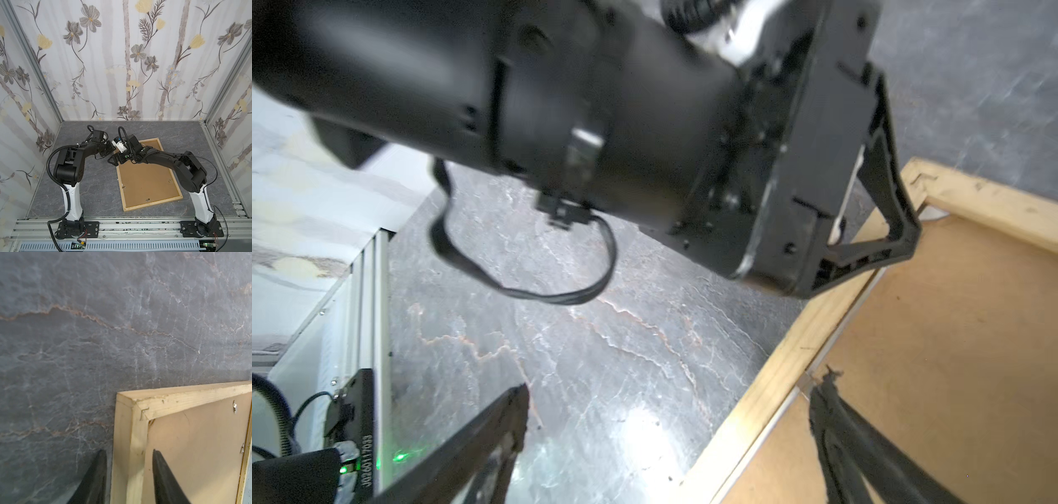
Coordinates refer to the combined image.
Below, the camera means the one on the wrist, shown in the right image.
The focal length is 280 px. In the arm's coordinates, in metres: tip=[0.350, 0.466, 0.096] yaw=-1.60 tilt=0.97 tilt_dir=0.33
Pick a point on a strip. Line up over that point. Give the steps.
Strip: at (774, 357)
Spot straight below the gripper: (726, 393)
Error right in the picture ~ 0.031 m
Error up in the picture ~ 0.016 m
Picture right, in the arm's axes = (cos(yaw), sin(yaw)) = (cos(-1.60), sin(-1.60)) = (-0.029, -1.000)
Picture up, in the arm's axes = (-sin(yaw), cos(yaw)) = (1.000, -0.029)
Move = error right * picture right + error up * picture up = 0.031 * (-0.029, -1.000) + 0.016 * (1.000, -0.029) = (0.015, -0.031) m
New position = tip + move = (0.350, 0.466) + (0.015, -0.031) = (0.365, 0.435) m
Distance to move = sqrt(0.015**2 + (-0.031)**2) = 0.034 m
Already lined up (within 0.02 m)? 0.034 >= 0.02, so no
